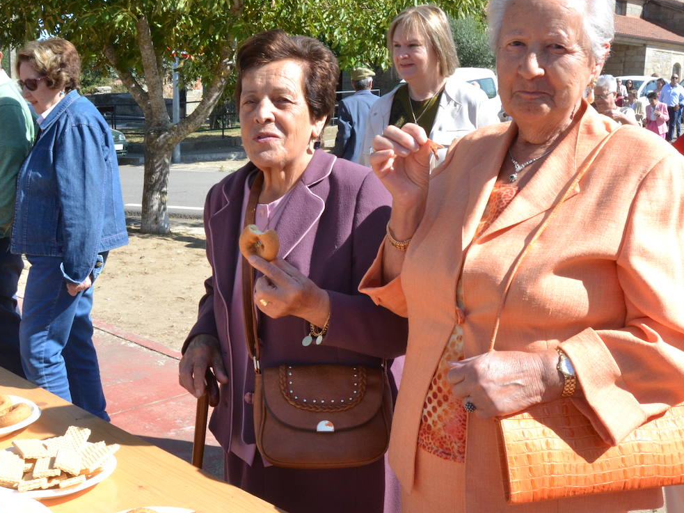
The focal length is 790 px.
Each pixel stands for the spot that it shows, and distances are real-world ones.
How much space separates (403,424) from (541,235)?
58cm

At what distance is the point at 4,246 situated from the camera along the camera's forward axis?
4.25 metres

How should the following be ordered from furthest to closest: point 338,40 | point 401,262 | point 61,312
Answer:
point 338,40 > point 61,312 > point 401,262

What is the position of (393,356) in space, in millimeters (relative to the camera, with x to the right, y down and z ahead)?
(142, 276, 2172)

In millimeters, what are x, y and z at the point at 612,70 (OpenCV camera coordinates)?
(17633, -12098, 50787)

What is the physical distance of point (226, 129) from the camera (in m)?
28.0

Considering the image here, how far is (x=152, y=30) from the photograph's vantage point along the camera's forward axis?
906 centimetres

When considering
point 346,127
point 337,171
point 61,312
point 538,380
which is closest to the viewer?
point 538,380

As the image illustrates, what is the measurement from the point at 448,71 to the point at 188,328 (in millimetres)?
3022

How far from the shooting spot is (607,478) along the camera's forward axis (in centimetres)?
153

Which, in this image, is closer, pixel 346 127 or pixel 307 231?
pixel 307 231

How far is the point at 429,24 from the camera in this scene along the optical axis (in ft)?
14.4

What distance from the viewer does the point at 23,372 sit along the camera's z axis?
4438mm

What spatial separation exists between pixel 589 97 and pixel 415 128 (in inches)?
16.3

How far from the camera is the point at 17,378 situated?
102 inches

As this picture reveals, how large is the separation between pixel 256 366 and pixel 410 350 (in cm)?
50

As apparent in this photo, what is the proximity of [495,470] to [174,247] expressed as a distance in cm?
800

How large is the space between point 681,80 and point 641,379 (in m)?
52.7

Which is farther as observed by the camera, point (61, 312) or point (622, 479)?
point (61, 312)

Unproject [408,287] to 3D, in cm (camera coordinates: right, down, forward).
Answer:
(16, 7, 184)

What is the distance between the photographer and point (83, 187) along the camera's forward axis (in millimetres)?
3710

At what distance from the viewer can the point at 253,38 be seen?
2.24 m

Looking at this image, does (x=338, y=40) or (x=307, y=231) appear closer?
(x=307, y=231)
